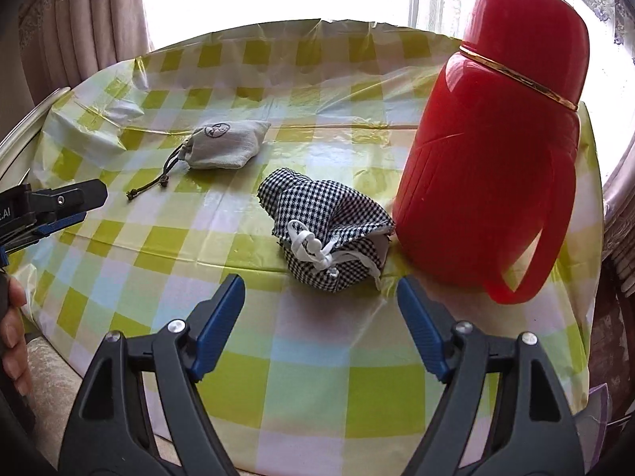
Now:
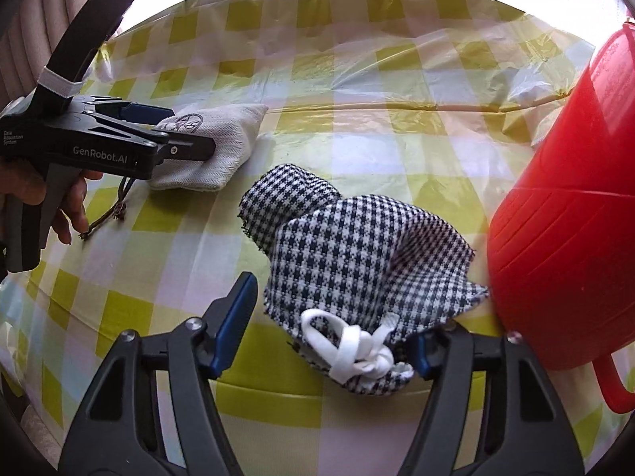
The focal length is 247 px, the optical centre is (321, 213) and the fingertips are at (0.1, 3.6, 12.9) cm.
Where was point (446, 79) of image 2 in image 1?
[399, 107]
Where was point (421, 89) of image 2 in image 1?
[379, 114]
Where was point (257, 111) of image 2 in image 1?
[264, 125]
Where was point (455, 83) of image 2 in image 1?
[406, 109]
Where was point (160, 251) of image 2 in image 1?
[194, 203]
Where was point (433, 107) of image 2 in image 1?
[385, 127]
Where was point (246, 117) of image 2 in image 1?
[256, 128]
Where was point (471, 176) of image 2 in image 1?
[397, 169]
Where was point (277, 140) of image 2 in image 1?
[275, 145]
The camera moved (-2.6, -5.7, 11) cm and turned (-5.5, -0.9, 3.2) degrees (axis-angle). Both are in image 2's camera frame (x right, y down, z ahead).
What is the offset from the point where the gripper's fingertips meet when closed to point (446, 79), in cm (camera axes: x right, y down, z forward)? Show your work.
Same point in image 1: (399, 107)
Lens distortion: too large to triangulate
Depth ~ 23.5 cm
Right of the camera ~ 14.9 cm
Down from the camera ~ -16.0 cm
From the fingertips = (right, down, depth) - fingertips = (14.9, -16.0, 23.5) - (0.1, 3.6, 12.9) = (14.8, -19.6, 10.6) cm
Would the fingertips close on that exact spot? no
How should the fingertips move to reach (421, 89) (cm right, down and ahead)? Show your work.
Same point in image 1: (379, 114)
Lens distortion: too large to triangulate
Depth ~ 23.9 cm
Right of the camera ~ 11.4 cm
Down from the camera ~ -14.2 cm
From the fingertips = (right, down, depth) - fingertips = (11.4, -14.2, 23.9) - (0.1, 3.6, 12.9) = (11.3, -17.8, 11.0) cm
Would the fingertips close on that exact spot? no
